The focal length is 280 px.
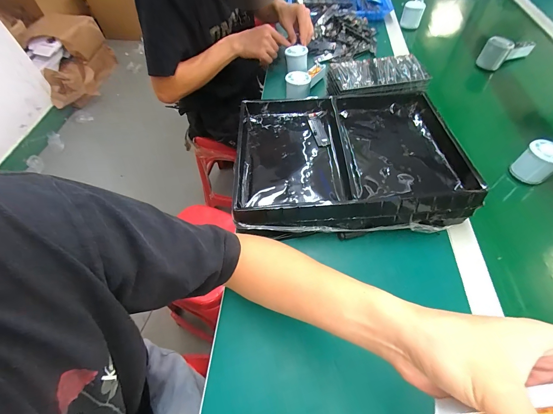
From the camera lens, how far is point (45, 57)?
1.79 metres

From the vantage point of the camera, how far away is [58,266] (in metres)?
0.18

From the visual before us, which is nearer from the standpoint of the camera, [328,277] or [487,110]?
[328,277]

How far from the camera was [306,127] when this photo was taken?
0.56 metres

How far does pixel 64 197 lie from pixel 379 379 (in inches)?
15.54

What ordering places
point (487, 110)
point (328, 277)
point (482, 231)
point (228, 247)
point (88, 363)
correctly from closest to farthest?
point (88, 363) < point (328, 277) < point (228, 247) < point (482, 231) < point (487, 110)

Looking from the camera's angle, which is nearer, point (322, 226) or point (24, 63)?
point (322, 226)

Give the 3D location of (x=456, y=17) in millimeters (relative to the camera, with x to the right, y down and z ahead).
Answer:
(798, -840, 1220)

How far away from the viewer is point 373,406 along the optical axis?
343 mm

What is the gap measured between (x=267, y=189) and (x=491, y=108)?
1321 mm

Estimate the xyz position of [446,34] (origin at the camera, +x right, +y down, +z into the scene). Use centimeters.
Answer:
(79.8, -81.3, 129.7)

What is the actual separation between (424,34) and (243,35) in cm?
106.2

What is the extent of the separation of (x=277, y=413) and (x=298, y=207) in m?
0.27

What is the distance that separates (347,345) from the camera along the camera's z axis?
37.5 cm

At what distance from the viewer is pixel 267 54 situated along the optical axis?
2.311ft

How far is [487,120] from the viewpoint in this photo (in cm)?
127.3

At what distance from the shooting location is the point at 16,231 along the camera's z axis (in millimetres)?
164

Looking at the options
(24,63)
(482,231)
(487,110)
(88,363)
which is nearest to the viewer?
(88,363)

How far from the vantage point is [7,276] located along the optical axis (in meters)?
0.16

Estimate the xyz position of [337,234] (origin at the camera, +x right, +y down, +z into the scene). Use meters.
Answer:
(0.098, 0.045, 0.445)

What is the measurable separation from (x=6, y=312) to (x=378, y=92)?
24.78 inches

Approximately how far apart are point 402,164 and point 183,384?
0.54 metres
